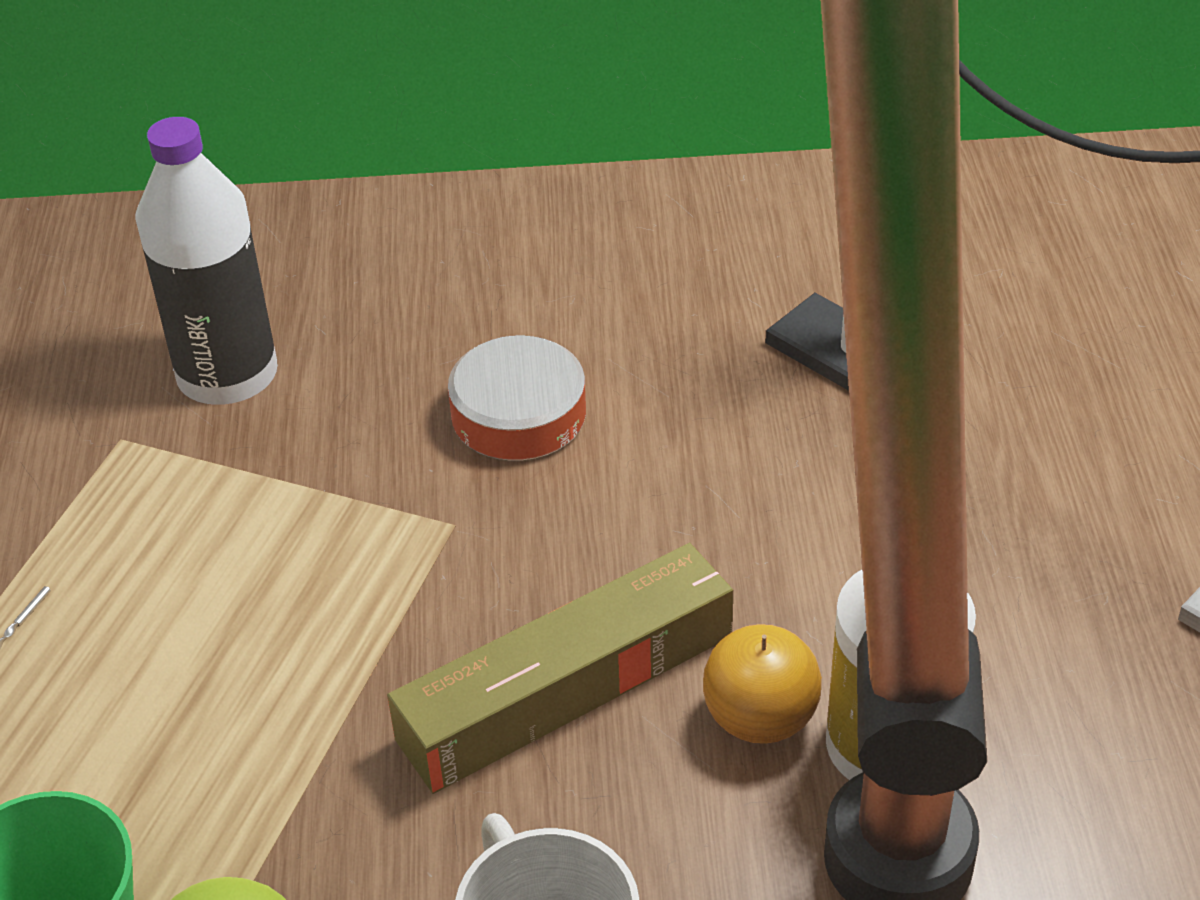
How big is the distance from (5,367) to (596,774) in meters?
0.512

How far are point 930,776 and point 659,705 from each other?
0.708 feet

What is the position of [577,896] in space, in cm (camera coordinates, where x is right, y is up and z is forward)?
(-1.1, -21.2, 92.2)

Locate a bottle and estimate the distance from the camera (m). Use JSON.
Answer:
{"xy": [204, 271], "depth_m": 1.167}

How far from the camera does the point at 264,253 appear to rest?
53.20 inches

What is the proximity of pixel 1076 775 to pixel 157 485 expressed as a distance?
0.570m

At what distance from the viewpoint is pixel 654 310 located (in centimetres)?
129.6

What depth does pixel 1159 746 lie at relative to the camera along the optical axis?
3.390 feet

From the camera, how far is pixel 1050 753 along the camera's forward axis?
3.386 ft

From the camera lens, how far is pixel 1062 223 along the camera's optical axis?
1348 mm

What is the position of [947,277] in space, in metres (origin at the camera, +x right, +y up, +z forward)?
(0.125, 0.062, 0.698)

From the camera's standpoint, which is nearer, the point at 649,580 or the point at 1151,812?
the point at 1151,812

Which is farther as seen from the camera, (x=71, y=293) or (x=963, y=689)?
(x=71, y=293)

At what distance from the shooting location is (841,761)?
1021 mm

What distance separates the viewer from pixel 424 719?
1008 millimetres

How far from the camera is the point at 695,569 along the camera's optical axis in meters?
1.076

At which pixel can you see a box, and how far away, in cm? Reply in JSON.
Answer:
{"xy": [560, 666], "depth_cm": 103.1}

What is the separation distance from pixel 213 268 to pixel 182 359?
82 millimetres

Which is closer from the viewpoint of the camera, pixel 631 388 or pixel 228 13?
pixel 631 388
